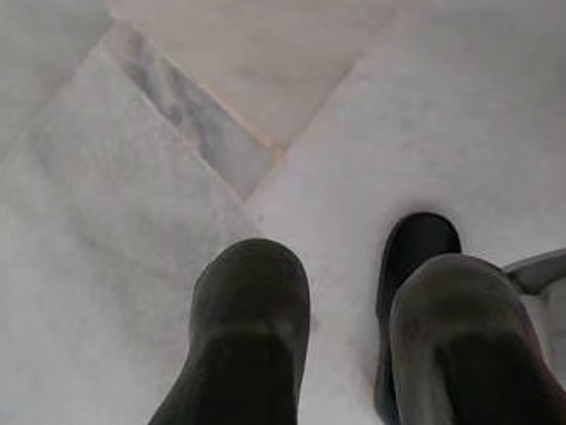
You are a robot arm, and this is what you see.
- Pick the nearer of point (482, 293) and point (64, 224). Tell me briefly.
- Point (482, 293), it seems.
- Could you estimate how far point (501, 2) is from the camera in inches? No need to be exact. Tell me briefly.
- About 24 inches.
- What's the range from the camera to point (434, 188) in inches? No need to be exact. Tell me briefly.
- 25 inches or so.
- Find the distance between point (40, 415) and the camera. Measure in inches. No need to be exact. Tell me briefly.
- 26 inches from the camera.
- In the actual world, point (40, 415) is how far from point (565, 114) in inches? No need to be exact. Tell me briefly.
- That's roughly 22 inches.
